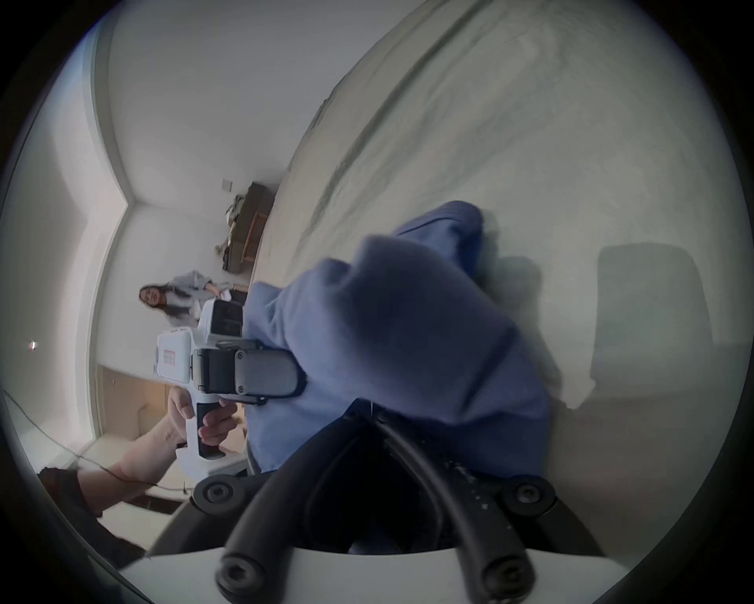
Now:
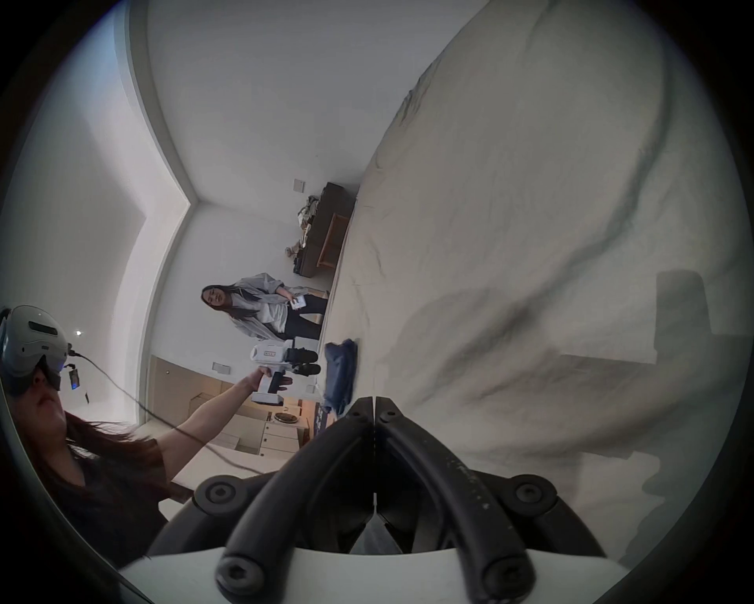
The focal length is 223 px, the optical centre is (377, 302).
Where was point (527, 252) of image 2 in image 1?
[301, 232]
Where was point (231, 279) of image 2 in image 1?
[166, 278]
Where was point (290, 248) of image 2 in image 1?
[219, 246]
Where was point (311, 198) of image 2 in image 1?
[238, 197]
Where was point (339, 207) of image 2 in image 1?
[261, 205]
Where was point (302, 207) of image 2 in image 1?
[229, 205]
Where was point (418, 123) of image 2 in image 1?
[313, 135]
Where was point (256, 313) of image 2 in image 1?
[188, 309]
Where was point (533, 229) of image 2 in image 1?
[306, 218]
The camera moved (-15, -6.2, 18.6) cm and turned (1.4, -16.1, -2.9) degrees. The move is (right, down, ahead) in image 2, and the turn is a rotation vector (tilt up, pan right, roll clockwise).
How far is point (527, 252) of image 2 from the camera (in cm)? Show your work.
In image 1: (301, 232)
Lens distortion: too large to triangulate
Depth ≈ 16.4 cm
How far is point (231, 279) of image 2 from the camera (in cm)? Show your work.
In image 1: (166, 278)
Lens distortion: too large to triangulate
Depth ≈ 213.4 cm
